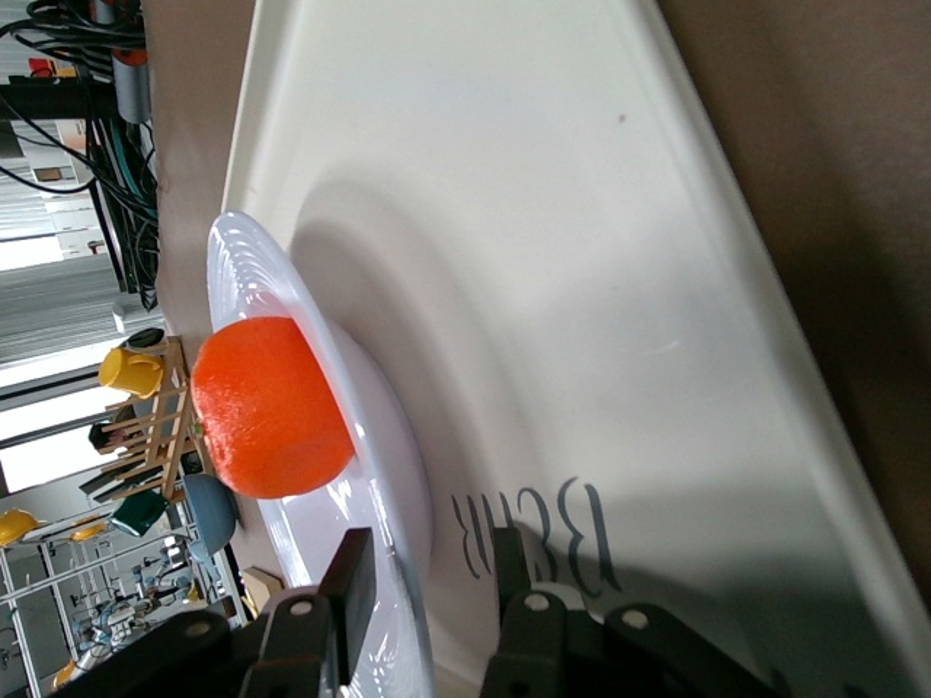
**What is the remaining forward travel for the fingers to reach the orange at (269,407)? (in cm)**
4.3cm.

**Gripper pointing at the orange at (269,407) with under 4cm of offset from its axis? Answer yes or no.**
No.

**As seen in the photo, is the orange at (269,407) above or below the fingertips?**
Above.

